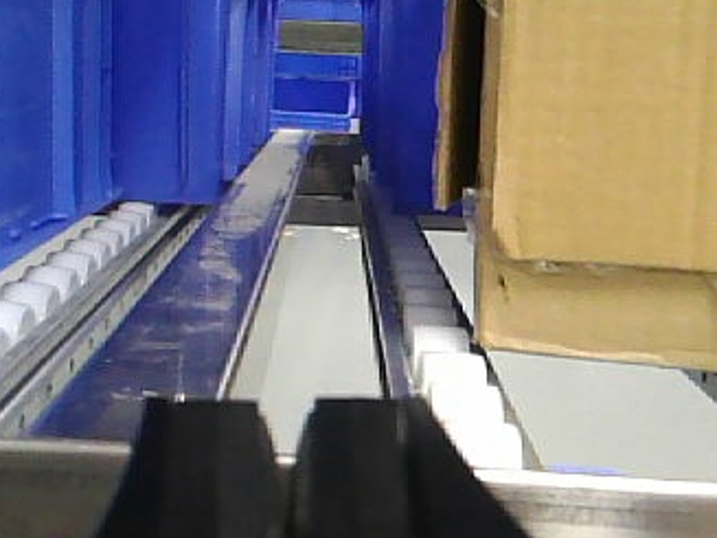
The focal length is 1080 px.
[INFO] dist the point at 387,170 to the point at 472,99 (m): 0.36
[INFO] the point at 509,486 depth (from camera) (m): 0.26
[INFO] the point at 573,102 depth (from camera) (m): 0.37
[INFO] distance from camera to the point at 472,99 (m): 0.44
[INFO] depth at the point at 297,462 (m): 0.10
